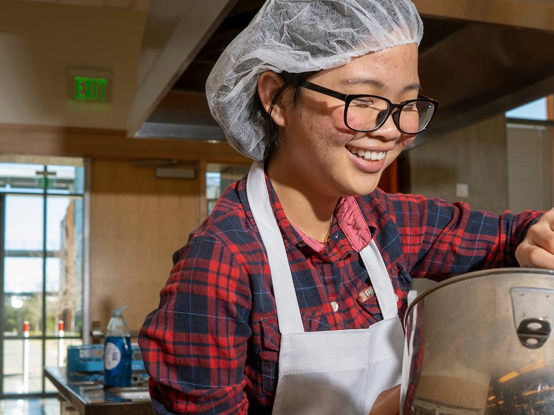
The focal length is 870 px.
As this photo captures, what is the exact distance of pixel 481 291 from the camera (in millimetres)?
650

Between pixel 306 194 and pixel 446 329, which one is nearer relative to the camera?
pixel 446 329

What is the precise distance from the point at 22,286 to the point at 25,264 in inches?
8.6

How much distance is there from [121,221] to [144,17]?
4.07 feet

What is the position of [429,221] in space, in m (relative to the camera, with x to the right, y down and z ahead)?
(0.20, 0.02, 1.15)

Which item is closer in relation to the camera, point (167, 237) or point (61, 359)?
point (167, 237)

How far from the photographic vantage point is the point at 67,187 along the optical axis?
8.16 metres

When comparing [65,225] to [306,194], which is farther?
[65,225]

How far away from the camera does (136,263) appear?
5.45 m

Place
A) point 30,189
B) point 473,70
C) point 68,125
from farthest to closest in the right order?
point 30,189 → point 68,125 → point 473,70

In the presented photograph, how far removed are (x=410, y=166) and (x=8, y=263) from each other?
15.9 ft

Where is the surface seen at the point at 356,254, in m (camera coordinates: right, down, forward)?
(0.10, 0.06, 1.04)

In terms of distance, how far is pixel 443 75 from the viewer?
8.99 feet

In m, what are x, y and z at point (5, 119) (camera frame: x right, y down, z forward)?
(-1.54, -0.50, 5.19)

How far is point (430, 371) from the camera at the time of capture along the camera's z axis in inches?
26.1

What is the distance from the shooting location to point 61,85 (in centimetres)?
530

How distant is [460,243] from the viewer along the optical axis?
1.13 m

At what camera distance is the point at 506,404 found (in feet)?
1.98

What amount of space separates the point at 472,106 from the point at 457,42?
59 centimetres

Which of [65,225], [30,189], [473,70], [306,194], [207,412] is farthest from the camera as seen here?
[30,189]

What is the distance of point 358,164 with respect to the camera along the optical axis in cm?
89

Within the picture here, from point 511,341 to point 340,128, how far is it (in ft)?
1.09

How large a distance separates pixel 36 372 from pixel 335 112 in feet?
28.9
